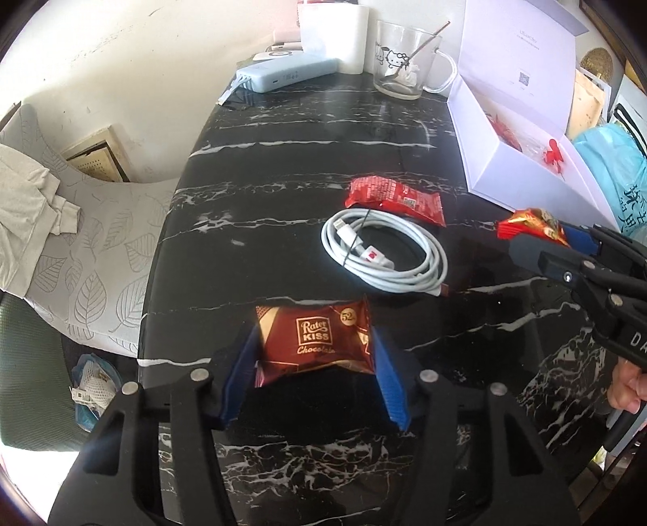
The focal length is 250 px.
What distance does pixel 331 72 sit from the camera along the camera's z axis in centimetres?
31.2

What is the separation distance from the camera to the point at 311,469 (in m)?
0.09

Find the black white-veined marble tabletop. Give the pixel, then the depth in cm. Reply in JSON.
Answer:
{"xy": [307, 170], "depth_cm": 19.0}

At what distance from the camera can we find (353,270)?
0.14 metres

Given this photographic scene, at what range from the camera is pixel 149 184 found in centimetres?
58.6

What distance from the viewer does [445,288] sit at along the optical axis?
0.465 ft

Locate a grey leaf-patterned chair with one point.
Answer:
(93, 243)

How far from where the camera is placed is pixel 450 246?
6.19 inches

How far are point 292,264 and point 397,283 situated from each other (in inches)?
2.44

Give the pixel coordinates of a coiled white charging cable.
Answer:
(384, 255)

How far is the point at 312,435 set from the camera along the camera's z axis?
0.10m

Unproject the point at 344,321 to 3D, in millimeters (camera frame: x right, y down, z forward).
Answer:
(14, 30, 121)

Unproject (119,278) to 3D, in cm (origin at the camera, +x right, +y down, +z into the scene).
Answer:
(-44.3, 4.2, 43.4)

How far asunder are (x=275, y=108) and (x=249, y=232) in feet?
0.59

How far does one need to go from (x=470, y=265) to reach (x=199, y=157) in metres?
0.24

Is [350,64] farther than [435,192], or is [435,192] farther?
[350,64]

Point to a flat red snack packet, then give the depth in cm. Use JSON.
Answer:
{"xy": [394, 198], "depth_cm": 16.1}

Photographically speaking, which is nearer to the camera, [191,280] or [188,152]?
[191,280]

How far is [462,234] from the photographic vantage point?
163 millimetres

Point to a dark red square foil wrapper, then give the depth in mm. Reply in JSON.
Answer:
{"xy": [318, 344], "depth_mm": 112}

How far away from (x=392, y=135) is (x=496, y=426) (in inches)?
9.85

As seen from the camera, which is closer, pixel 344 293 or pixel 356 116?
pixel 344 293
